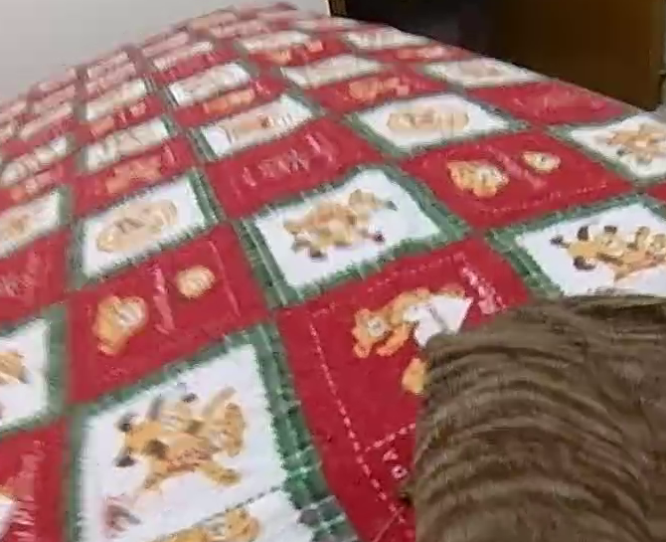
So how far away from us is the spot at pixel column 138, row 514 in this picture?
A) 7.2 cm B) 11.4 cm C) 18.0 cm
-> C
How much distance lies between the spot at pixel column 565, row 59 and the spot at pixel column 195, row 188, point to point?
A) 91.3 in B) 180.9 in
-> A
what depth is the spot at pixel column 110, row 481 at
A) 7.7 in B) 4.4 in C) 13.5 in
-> A
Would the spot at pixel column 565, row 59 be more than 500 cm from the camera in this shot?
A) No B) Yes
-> A
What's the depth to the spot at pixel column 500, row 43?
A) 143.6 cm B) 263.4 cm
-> B
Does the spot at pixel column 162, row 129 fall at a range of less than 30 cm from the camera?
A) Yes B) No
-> B
